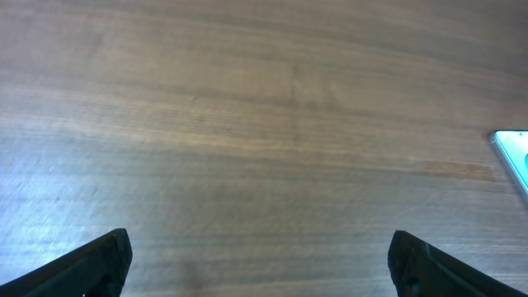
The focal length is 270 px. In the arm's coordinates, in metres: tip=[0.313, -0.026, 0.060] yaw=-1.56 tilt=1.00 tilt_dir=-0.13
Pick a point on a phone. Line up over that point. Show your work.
Phone: at (508, 140)
Spot straight below the gripper: (236, 267)
Offset right in the image ≈ 0.259 m
Offset up in the image ≈ 0.121 m
Image right, in the arm's axes = (cos(yaw), sin(yaw)) = (cos(-1.56), sin(-1.56)) = (0.011, -1.000)
Image up, in the arm's axes = (-sin(yaw), cos(yaw)) = (1.000, 0.011)
Move = offset right * image right + offset up * image up = 0.259 * (0.011, -1.000) + 0.121 * (1.000, 0.011) = (0.124, -0.258) m
New position = tip + move = (0.313, -0.026) + (0.124, -0.258) = (0.437, -0.284) m
Distance to move = sqrt(0.124^2 + (-0.258)^2) = 0.286 m
Already lined up (within 0.02 m)? 0.286 >= 0.02, so no
